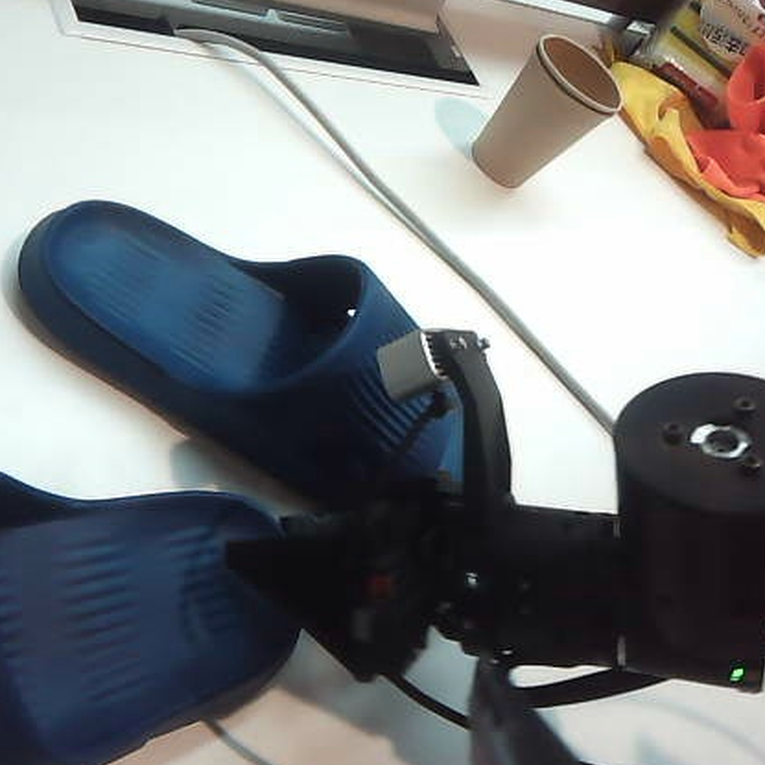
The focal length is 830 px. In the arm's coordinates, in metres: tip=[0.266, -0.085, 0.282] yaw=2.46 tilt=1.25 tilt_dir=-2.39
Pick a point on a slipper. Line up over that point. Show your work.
Slipper: at (253, 353)
Spot straight below the gripper: below the image
Offset right in the image ≈ 0.075 m
Offset up in the image ≈ 0.250 m
Image right, in the arm's axes = (cos(yaw), sin(yaw)) = (cos(2.46), sin(2.46)) = (-0.777, 0.630)
Image up, in the arm's axes = (-sin(yaw), cos(yaw)) = (-0.630, -0.777)
Move = offset right × image right + offset up × image up = 0.075 × (-0.777, 0.630) + 0.250 × (-0.630, -0.777) = (-0.216, -0.147) m
Goal = tip + move = (0.266, -0.085) + (-0.216, -0.147) = (0.050, -0.232) m
Distance to move = √((-0.216)² + (-0.147)²) = 0.261 m
Lined up to begin with (within 0.02 m)? 0.261 ≥ 0.02, so no
